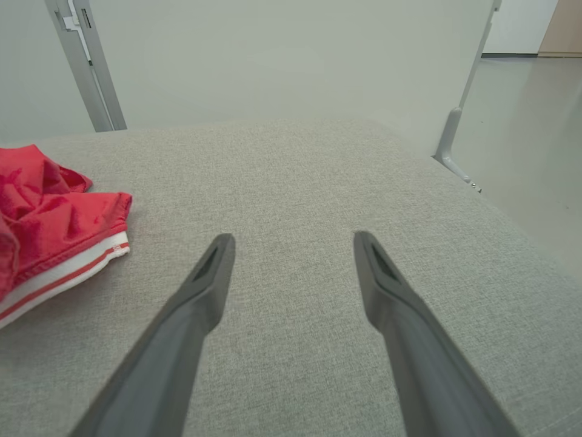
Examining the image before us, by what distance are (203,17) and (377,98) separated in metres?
0.499

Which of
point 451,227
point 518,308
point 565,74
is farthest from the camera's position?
point 565,74

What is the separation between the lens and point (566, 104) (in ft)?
6.742

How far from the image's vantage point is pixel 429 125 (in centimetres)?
96.3

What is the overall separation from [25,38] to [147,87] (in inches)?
9.55

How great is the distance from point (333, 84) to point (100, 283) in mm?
755

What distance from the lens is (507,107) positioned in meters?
1.973

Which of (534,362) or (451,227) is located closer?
(534,362)

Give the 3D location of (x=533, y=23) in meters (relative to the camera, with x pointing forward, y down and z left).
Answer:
(2.928, -1.968, -2.444)

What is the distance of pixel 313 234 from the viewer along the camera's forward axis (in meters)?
0.257

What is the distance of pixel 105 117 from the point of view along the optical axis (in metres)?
0.698

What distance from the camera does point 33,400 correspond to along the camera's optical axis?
152mm

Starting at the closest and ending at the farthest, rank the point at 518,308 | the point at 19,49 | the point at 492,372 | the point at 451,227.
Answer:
1. the point at 492,372
2. the point at 518,308
3. the point at 451,227
4. the point at 19,49

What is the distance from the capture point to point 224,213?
26.9 centimetres

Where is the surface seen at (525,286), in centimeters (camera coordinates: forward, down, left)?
(23.4, 5.3, -18.4)

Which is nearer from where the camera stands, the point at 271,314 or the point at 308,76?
the point at 271,314

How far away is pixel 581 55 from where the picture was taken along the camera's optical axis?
3302 millimetres

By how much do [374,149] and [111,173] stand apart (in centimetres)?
31.9

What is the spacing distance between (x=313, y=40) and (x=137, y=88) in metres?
0.432

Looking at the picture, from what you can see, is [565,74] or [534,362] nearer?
[534,362]

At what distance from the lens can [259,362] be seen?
178 millimetres

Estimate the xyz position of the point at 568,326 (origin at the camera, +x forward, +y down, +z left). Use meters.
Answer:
(0.212, 0.078, -0.200)

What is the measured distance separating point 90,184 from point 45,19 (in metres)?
0.539
